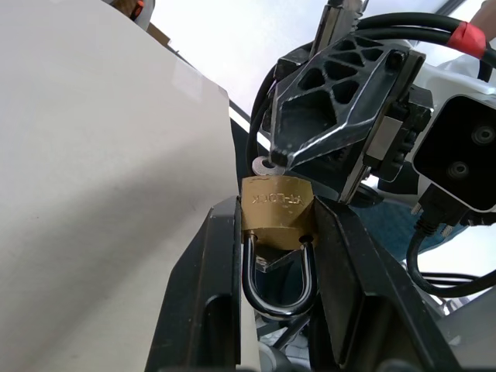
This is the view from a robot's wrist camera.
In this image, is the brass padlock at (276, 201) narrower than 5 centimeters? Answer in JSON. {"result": true}
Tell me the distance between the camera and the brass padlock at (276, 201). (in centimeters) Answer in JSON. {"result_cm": 9.2}
